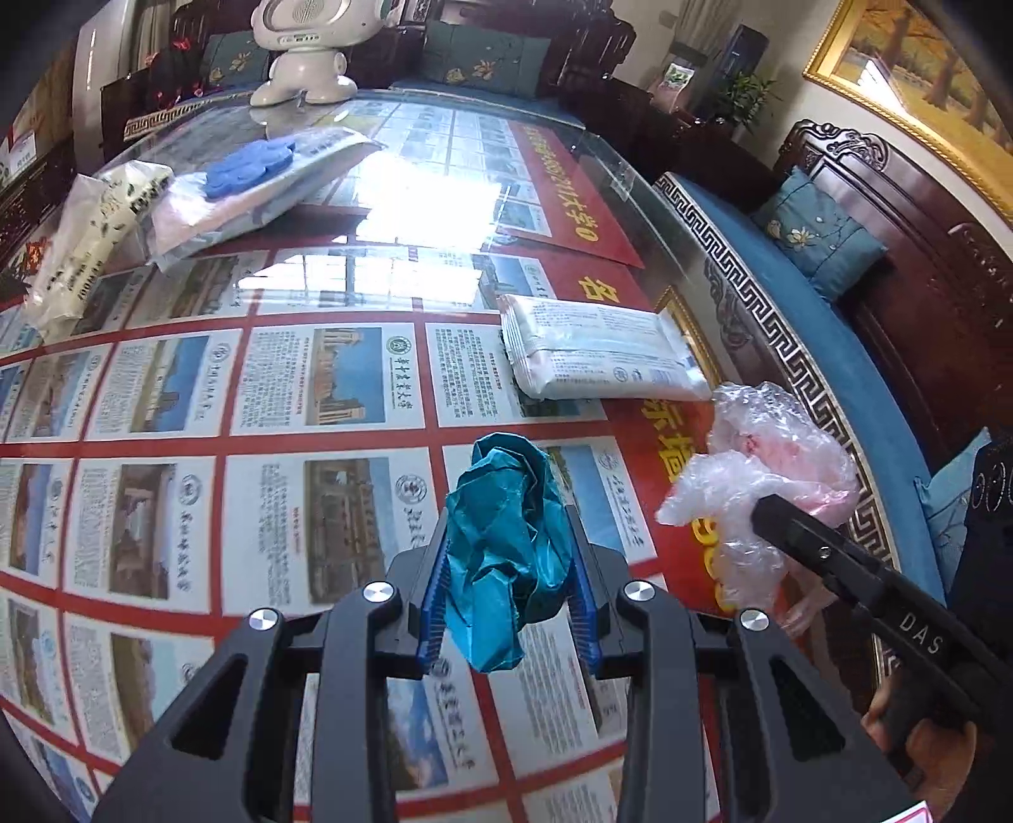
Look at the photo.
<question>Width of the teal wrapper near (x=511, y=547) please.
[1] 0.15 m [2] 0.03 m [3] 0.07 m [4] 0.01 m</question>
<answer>2</answer>
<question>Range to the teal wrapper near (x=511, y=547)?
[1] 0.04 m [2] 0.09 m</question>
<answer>2</answer>
